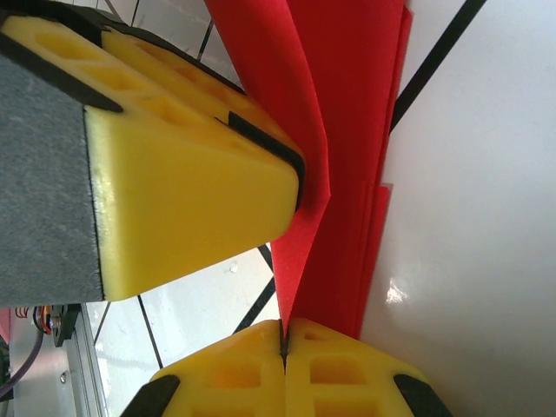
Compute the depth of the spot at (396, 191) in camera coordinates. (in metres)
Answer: Approximately 0.079 metres.
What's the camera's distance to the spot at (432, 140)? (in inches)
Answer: 2.9 inches from the camera.
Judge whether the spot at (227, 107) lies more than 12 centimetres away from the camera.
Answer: No
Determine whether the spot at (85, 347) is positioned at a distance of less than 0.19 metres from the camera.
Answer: No
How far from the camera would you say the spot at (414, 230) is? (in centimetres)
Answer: 7.5 centimetres or so.
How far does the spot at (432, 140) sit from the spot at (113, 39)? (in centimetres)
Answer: Somewhere around 8.1 centimetres.
